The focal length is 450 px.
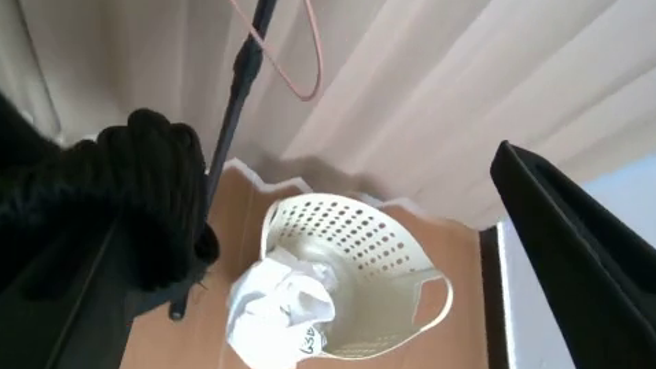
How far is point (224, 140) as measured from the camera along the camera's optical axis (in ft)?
2.24

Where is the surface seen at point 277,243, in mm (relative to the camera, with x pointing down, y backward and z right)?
(166, -1251, -141)

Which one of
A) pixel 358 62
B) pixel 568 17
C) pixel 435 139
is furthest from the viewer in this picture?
pixel 435 139

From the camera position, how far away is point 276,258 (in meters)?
0.98

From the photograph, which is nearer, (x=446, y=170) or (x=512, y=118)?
(x=512, y=118)

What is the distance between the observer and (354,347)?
1.09 m

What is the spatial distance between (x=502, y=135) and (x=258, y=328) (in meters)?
0.71

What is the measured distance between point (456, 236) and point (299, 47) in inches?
37.85

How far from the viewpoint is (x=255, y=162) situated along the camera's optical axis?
1.33 meters

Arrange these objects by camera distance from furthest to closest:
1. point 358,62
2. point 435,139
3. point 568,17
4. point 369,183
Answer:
1. point 369,183
2. point 435,139
3. point 358,62
4. point 568,17

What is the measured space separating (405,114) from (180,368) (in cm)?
83.3

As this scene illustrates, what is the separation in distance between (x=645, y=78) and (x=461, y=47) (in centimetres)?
36.4

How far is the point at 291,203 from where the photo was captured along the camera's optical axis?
1.05m

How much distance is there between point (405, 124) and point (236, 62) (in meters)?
0.61

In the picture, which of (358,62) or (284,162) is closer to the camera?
(358,62)

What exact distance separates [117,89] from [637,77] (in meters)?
1.09

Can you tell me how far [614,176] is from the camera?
3.812 ft

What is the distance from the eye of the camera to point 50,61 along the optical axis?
0.90 meters

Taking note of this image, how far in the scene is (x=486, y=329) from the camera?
4.819ft

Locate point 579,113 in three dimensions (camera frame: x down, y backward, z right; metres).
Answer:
(-0.154, -0.980, 0.540)

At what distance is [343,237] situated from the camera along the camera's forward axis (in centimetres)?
127.8

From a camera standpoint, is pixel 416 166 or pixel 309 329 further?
pixel 416 166

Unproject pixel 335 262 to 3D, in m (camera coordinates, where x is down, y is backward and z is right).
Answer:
(0.233, -1.335, 0.022)
